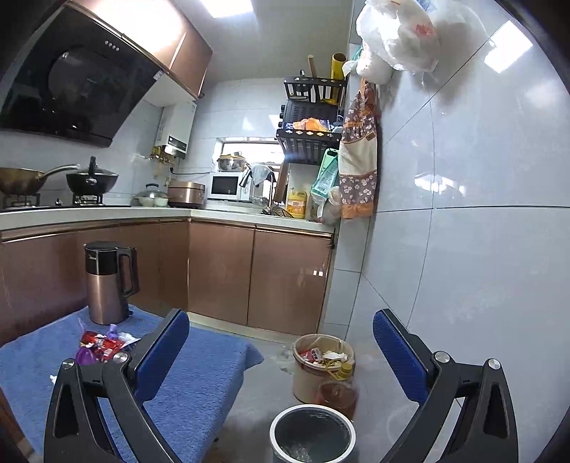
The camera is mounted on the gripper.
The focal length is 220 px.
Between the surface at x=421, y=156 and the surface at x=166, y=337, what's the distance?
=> 64 centimetres
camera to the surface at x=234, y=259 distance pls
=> 131 centimetres
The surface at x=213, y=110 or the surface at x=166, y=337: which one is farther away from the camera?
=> the surface at x=213, y=110
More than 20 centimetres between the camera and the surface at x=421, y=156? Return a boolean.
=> true
